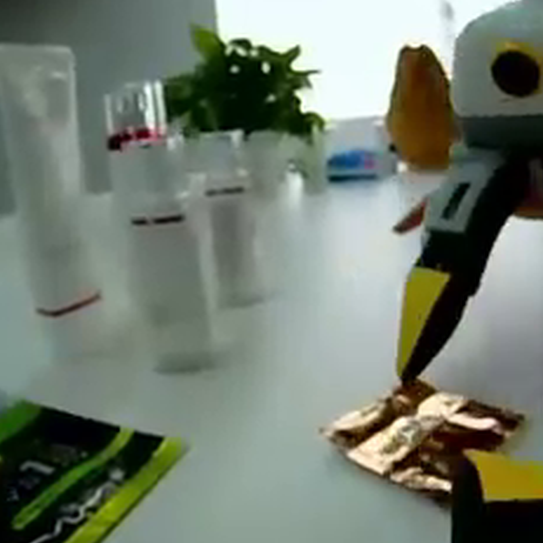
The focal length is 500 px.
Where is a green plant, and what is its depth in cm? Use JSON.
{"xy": [245, 88], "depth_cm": 102.7}
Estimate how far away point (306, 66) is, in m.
2.437
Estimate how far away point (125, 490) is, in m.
0.160
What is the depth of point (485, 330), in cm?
25.5
